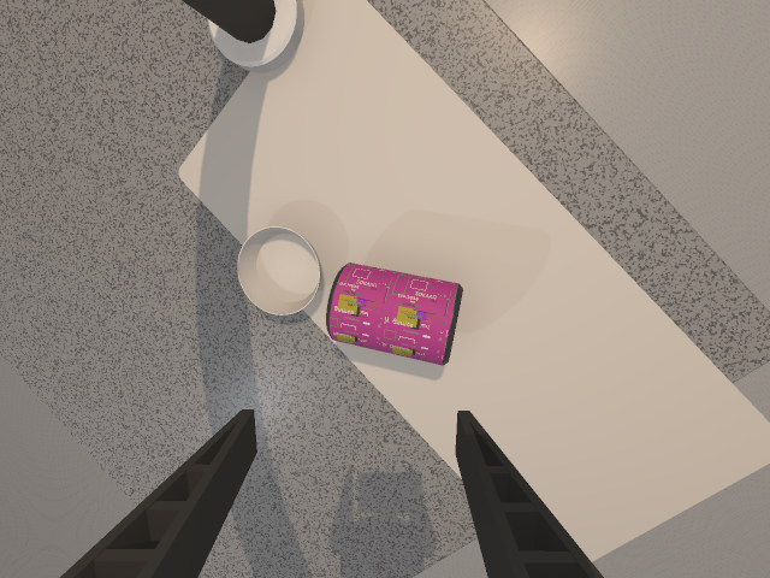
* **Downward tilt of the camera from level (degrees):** 73
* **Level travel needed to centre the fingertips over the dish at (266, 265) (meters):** 0.160
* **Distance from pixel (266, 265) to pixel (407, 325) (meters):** 0.179
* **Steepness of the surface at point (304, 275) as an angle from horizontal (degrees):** 0
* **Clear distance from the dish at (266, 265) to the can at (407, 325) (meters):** 0.025
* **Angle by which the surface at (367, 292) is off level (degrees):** 35
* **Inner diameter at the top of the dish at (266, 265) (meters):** 0.086
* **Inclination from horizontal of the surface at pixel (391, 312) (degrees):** 15
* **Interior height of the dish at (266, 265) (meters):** 0.022
